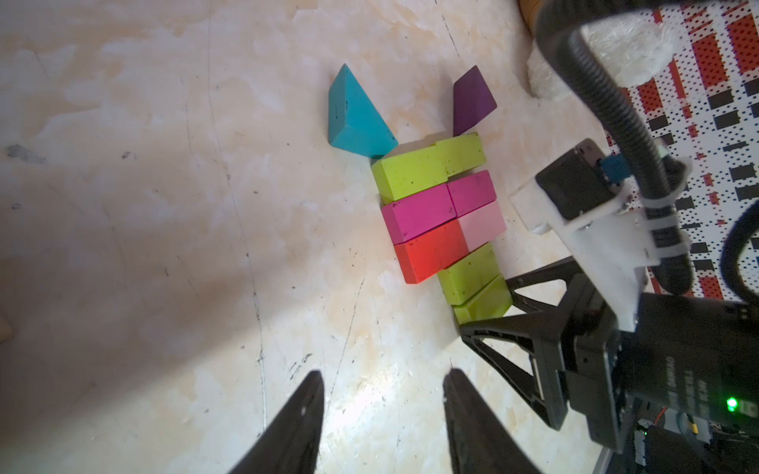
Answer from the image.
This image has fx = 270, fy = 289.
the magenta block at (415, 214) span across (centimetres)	2.8
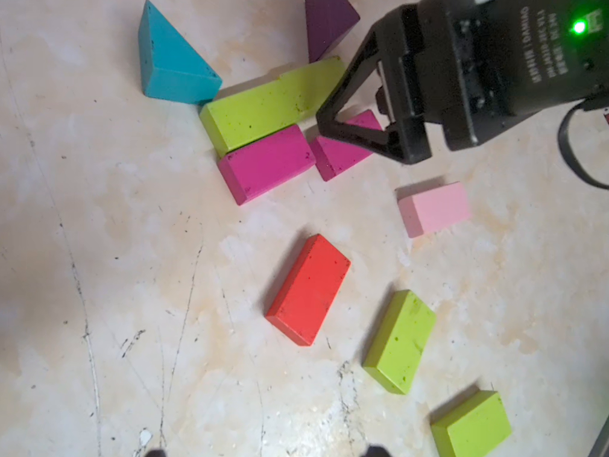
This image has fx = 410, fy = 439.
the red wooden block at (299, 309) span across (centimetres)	3.3
